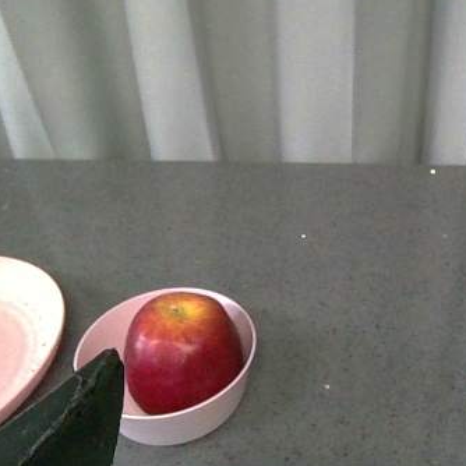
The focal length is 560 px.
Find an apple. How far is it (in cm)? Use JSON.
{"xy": [184, 345], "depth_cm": 34.8}
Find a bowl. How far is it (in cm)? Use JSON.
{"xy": [175, 429], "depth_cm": 34.9}
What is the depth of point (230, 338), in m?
0.37
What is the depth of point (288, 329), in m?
0.46
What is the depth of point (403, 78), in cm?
66.8
